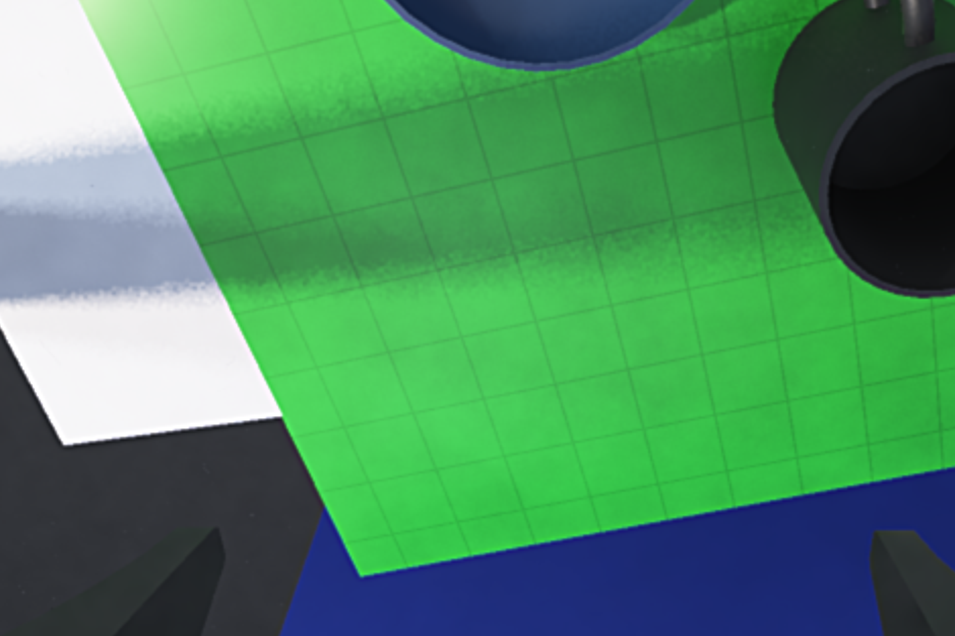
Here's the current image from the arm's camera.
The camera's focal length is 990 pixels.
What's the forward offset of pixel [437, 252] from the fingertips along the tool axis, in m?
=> 0.317 m
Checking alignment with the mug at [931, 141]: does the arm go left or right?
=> right
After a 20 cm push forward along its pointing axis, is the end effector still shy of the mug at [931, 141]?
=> yes
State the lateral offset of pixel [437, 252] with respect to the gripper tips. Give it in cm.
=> left 7.4 cm
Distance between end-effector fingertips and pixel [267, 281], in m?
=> 0.370 m
